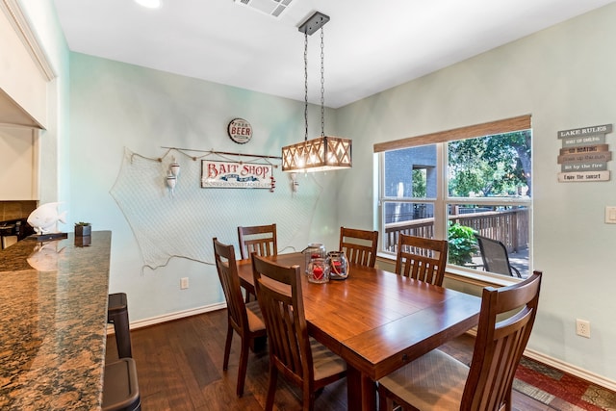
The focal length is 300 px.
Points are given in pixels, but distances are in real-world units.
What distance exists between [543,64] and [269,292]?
2669 mm

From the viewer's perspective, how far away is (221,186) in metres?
3.39

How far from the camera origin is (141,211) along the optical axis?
2955mm

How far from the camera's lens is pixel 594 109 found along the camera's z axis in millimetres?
2062

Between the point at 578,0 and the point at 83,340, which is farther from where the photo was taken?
the point at 578,0

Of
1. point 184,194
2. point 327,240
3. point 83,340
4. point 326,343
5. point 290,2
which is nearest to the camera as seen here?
point 83,340

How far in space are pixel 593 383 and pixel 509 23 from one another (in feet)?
8.69

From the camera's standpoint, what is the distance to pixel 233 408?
6.09ft

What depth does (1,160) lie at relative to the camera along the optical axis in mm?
2066

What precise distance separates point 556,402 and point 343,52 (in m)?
3.03

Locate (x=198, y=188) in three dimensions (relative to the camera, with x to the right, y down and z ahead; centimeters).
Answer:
(-121, -19, 327)

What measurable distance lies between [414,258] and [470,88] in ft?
5.67

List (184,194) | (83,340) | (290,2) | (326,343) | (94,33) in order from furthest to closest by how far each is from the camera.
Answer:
(184,194) → (94,33) → (290,2) → (326,343) → (83,340)

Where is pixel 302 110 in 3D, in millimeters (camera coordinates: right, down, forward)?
(-72, -1295, 4020)

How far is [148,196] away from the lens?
299cm

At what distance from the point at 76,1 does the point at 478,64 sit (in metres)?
3.18

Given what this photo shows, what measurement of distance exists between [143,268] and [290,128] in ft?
7.72

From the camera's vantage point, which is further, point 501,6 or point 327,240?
point 327,240

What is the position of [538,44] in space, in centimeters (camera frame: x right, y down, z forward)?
(181, -126, 232)

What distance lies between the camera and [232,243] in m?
3.49

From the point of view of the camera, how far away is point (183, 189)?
10.4ft

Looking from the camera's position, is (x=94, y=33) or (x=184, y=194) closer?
(x=94, y=33)

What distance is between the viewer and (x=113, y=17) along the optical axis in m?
2.15
